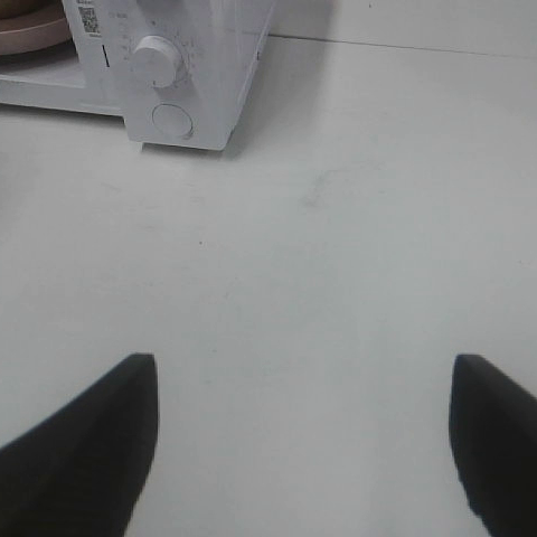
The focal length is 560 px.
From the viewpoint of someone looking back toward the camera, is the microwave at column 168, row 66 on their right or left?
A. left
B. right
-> B
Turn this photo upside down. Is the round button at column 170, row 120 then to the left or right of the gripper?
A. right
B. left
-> A
